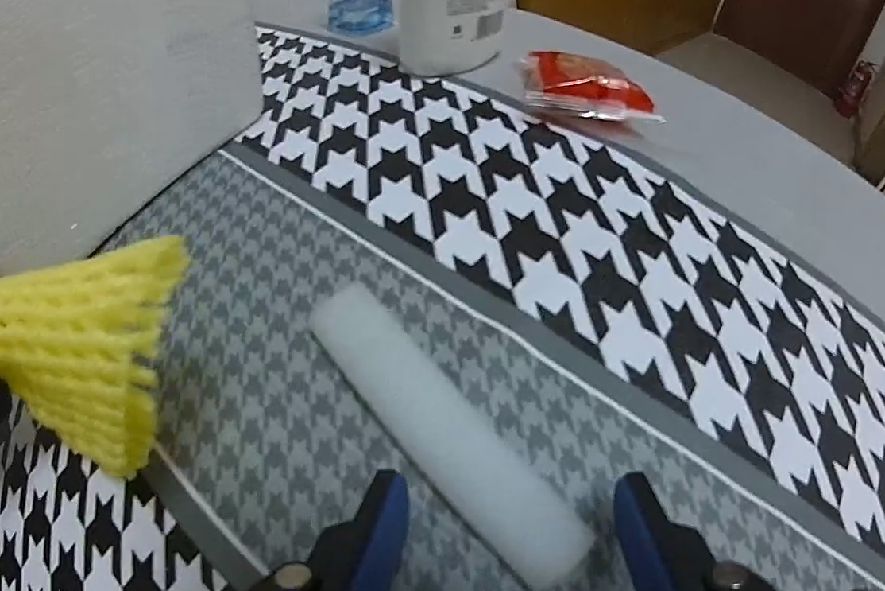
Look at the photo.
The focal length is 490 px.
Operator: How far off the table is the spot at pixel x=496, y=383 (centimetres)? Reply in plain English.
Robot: The spot at pixel x=496, y=383 is 0.0 centimetres above the table.
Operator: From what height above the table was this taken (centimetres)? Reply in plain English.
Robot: The lens's height over the table is 12.9 centimetres.
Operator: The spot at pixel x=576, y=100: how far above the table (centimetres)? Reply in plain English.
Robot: Relative to the table, the height of the spot at pixel x=576, y=100 is 1.7 centimetres.
